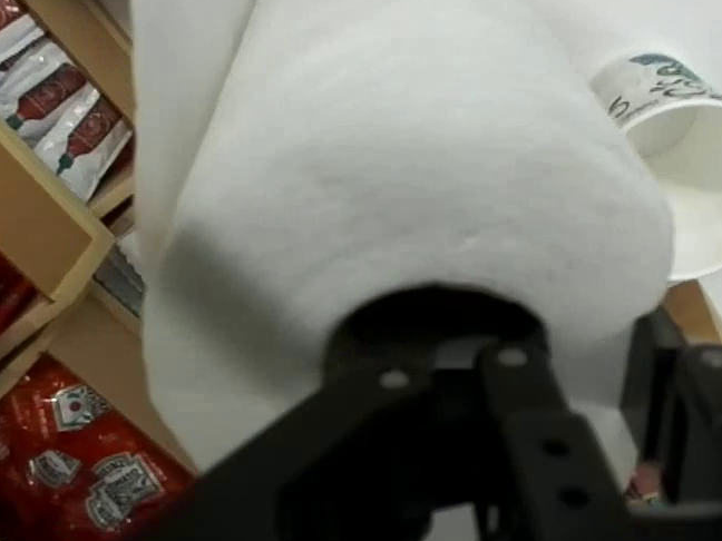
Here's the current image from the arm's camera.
The roll at (420, 121): more than 60 millimetres from the lens or not?
Answer:
yep
Camera-to-pixel (554, 327) range? Tell me briefly.
Answer:
Approximately 144 millimetres.
depth check: pixel (67, 242) beyond pixel (348, 209)?
Answer:
yep
In this picture, how far from the camera is pixel (423, 261)? Tell me briefly.
Answer:
Approximately 139 millimetres.
